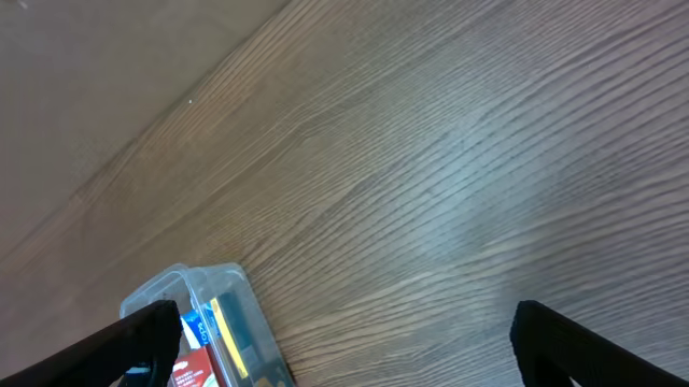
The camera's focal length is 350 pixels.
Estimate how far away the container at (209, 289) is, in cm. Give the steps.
True size: about 19.0 cm
Opposite edges: (156, 275), (283, 362)
Size in the image = sqrt((283 - 156)^2 + (362 - 275)^2) = 154 px
Distance = focal length * true size / size in the image = 350 * 19.0 / 154 = 43.2 cm
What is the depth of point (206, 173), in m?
0.504
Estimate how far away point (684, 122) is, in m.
0.282
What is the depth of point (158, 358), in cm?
8.5
